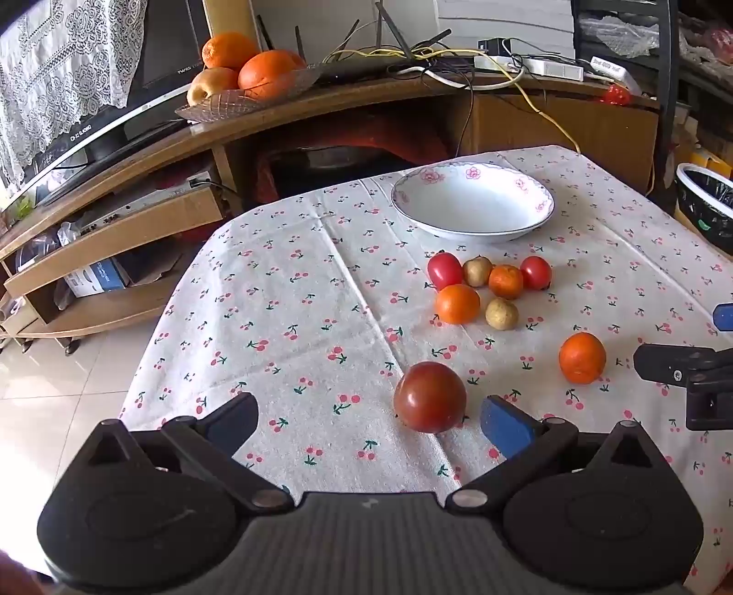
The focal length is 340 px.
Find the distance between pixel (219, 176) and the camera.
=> roughly 481 millimeters
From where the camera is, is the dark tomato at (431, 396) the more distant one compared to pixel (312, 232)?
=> no
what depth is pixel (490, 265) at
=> roughly 278 millimeters
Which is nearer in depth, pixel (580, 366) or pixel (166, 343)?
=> pixel (580, 366)
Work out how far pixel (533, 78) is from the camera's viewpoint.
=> roughly 410 millimeters
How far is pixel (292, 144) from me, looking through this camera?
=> roughly 517 millimeters
